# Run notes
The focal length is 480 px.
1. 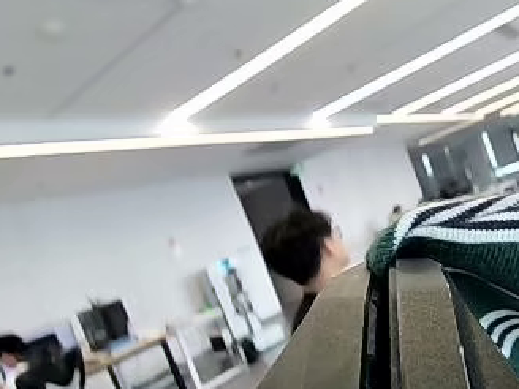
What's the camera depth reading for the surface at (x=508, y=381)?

about 56 mm

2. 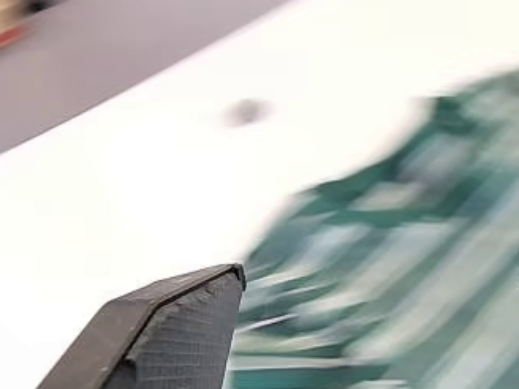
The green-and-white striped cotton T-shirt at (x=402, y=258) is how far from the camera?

about 271 mm

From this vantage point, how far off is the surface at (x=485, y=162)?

about 318 mm

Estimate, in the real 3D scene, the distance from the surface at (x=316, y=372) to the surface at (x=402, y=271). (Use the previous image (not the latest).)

about 26 mm

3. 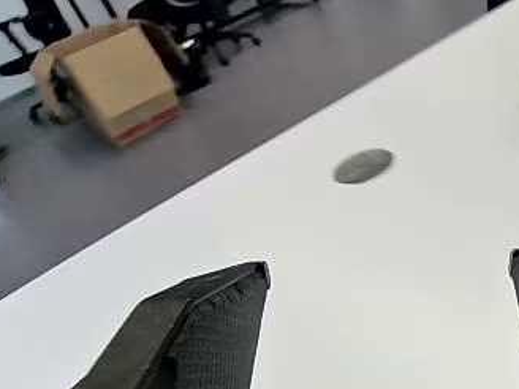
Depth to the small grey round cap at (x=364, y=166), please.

about 420 mm

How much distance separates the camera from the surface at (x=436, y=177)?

about 366 mm

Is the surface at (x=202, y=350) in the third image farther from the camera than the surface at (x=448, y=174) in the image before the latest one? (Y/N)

N

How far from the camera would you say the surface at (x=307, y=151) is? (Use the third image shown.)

about 480 mm

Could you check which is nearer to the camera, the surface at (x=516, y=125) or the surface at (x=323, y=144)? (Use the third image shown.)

the surface at (x=516, y=125)

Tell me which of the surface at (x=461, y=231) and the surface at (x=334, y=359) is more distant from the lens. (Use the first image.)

the surface at (x=461, y=231)

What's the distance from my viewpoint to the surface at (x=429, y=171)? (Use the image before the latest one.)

about 324 mm

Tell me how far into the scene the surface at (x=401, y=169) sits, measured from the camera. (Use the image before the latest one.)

about 332 mm

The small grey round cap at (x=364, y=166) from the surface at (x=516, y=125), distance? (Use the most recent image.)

about 132 mm

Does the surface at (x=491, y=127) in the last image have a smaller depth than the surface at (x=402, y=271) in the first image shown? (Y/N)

N

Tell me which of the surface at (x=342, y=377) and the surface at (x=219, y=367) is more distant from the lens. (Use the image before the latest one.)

the surface at (x=342, y=377)

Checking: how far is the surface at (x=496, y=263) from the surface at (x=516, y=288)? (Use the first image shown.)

about 8 mm

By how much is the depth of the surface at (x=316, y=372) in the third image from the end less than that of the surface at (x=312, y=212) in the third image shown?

331 mm

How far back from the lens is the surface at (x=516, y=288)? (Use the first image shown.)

about 94 mm

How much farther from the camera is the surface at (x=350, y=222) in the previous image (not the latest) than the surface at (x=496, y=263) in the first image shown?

211 mm

